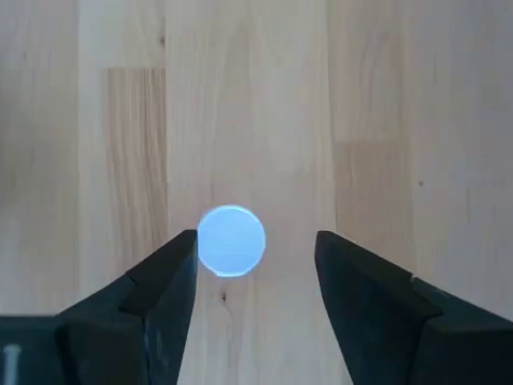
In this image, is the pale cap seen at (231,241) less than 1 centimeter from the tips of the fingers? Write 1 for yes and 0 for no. 0
